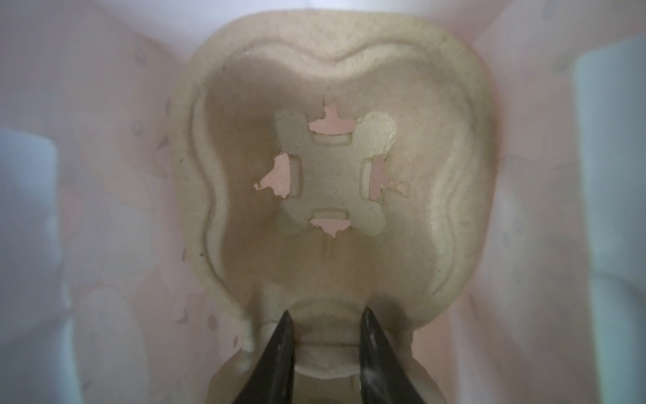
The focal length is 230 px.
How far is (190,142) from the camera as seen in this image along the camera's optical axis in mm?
76

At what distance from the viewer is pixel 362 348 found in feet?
0.25

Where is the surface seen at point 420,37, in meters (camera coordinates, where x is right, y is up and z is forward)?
(0.029, 0.044, 0.069)

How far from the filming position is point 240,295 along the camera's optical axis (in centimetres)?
9.2

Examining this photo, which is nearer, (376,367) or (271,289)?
(376,367)

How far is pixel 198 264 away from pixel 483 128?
0.358ft

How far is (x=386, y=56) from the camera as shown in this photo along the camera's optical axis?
0.07 meters

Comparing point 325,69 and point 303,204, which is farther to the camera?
point 303,204

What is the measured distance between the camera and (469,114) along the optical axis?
74 mm

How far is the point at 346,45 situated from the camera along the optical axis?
73 millimetres

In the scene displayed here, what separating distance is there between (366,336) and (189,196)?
0.249 ft

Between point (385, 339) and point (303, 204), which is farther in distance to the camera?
point (303, 204)

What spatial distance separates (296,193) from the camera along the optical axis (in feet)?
0.39

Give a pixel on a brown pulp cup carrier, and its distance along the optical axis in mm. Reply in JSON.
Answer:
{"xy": [335, 182], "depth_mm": 115}

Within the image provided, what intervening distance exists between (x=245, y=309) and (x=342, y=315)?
0.04 metres

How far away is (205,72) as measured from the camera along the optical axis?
73mm

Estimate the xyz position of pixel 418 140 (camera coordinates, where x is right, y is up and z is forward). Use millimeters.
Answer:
(37, 20, 92)
